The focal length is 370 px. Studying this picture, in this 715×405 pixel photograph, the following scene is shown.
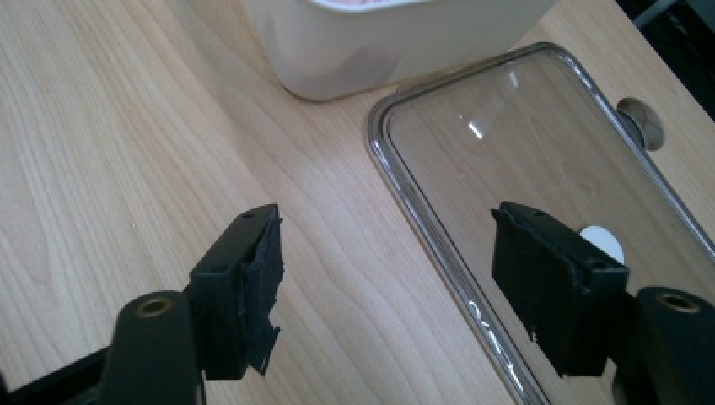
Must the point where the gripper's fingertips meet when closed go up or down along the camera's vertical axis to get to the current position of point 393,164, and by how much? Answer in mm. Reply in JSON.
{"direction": "up", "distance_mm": 29}

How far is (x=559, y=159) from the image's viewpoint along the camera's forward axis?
0.258 meters

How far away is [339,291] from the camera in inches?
7.36

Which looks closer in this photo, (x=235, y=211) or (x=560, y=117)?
(x=235, y=211)

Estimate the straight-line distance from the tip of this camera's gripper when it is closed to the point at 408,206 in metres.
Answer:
0.102

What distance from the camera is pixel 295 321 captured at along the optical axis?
177 millimetres

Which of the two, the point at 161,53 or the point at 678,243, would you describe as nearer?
the point at 161,53

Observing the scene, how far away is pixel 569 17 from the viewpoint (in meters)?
0.317

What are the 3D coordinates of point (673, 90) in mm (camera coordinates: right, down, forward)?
(283, -100, 325)

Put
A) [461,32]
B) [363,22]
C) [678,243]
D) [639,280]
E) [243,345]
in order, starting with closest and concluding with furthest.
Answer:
1. [243,345]
2. [363,22]
3. [461,32]
4. [639,280]
5. [678,243]

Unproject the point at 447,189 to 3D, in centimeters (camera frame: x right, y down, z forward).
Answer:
(5.5, -0.8, 22.4)

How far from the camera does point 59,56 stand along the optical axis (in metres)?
0.186

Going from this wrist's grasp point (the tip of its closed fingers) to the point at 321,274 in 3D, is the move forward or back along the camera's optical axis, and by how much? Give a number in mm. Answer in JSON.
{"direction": "forward", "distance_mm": 75}

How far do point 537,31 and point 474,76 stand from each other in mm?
93

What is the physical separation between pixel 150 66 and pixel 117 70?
16mm

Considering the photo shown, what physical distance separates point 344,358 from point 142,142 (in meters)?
0.147

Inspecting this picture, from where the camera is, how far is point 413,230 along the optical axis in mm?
210

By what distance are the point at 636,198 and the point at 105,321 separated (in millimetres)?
336

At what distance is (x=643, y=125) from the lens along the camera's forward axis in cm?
29.9

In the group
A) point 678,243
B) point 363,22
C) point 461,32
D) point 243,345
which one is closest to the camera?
point 243,345

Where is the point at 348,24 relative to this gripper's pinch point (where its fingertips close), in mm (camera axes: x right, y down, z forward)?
(-13, -82, 42)

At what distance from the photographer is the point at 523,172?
0.245m

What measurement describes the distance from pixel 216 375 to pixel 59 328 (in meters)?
0.127

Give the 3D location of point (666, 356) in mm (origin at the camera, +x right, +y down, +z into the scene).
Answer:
(45, 22, 53)

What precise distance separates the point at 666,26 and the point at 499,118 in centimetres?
192.0

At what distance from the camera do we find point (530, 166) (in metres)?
0.249
